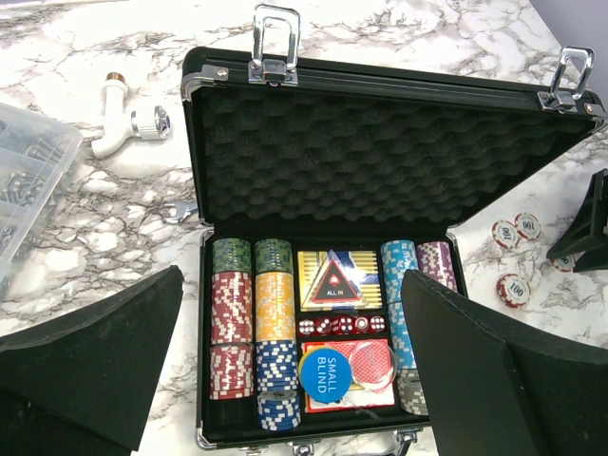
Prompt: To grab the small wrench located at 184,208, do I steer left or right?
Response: left

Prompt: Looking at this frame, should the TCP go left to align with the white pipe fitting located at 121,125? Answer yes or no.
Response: Yes

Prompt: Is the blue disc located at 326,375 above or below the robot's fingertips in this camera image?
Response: Below

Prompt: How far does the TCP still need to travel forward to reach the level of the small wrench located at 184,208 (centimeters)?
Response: 21.3

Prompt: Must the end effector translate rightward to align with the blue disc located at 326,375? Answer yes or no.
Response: Yes

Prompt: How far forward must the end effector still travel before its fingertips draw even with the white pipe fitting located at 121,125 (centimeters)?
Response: 28.6

